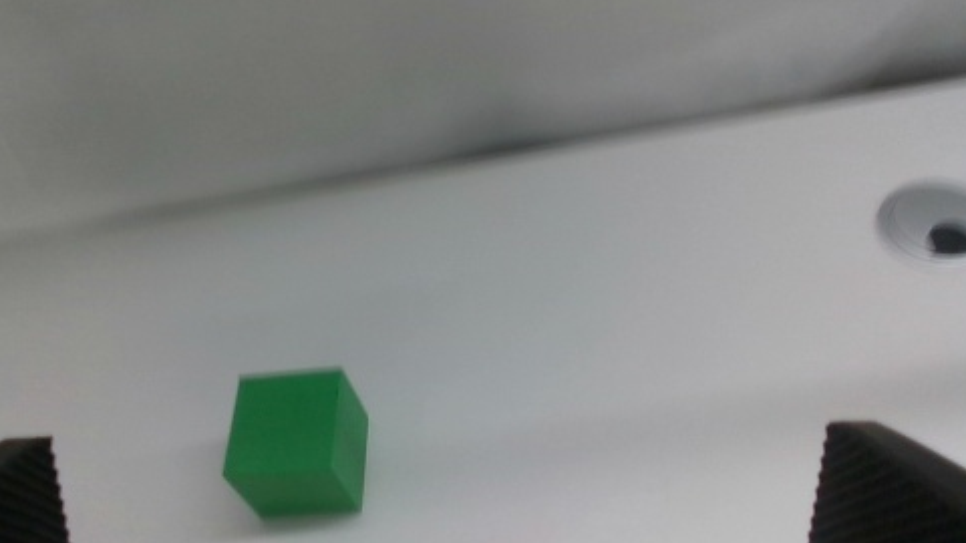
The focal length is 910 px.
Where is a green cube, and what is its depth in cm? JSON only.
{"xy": [296, 445], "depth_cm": 39.7}
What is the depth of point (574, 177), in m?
0.521
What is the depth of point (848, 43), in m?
0.534
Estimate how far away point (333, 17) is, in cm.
48.5
